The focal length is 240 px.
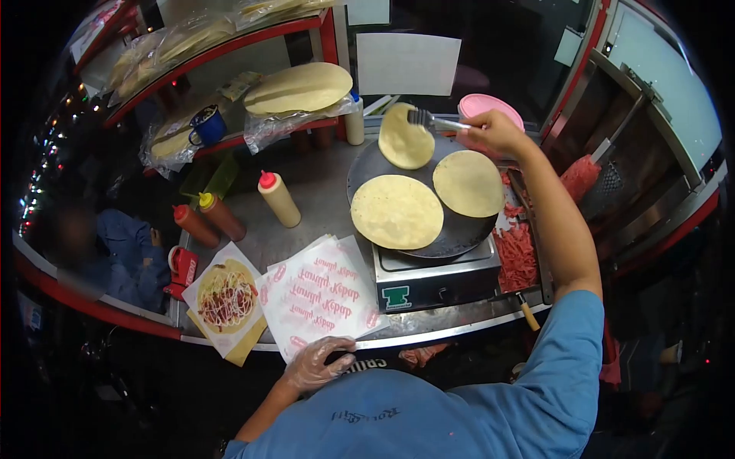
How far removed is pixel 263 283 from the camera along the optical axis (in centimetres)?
56.0

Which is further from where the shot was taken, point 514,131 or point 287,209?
point 287,209

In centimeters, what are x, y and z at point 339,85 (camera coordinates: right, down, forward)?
(-7.1, -31.7, 41.9)

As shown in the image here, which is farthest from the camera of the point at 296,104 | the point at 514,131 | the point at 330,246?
the point at 330,246

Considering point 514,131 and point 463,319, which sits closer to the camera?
point 514,131

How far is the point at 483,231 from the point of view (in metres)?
0.439

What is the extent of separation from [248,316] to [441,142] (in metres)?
0.664

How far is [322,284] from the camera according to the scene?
56.2 centimetres

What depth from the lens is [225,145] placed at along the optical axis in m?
0.439

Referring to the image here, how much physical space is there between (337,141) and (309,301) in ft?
1.741

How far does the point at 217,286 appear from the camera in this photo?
0.546 metres

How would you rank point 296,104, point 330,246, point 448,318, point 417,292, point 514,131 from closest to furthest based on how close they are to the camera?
1. point 514,131
2. point 296,104
3. point 417,292
4. point 448,318
5. point 330,246

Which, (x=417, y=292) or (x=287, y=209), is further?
(x=287, y=209)

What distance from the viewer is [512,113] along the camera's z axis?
579 mm

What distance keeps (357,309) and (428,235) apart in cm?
24.4

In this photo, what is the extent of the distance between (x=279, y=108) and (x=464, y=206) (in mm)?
424

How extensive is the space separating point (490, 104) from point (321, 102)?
53.9 centimetres

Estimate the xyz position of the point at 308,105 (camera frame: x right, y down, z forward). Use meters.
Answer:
(-0.124, -0.249, 0.391)

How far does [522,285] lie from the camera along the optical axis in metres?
0.493

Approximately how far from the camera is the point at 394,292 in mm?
470

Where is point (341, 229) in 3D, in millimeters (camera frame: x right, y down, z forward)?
(-87, -18, 623)

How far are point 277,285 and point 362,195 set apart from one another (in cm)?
31.6

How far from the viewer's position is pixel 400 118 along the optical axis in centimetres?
47.4
